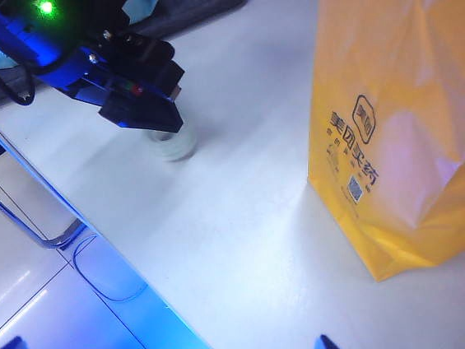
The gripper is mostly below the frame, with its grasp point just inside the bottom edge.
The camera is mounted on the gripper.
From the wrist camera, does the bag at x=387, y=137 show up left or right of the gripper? right
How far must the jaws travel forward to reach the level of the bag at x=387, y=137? 0.09 metres
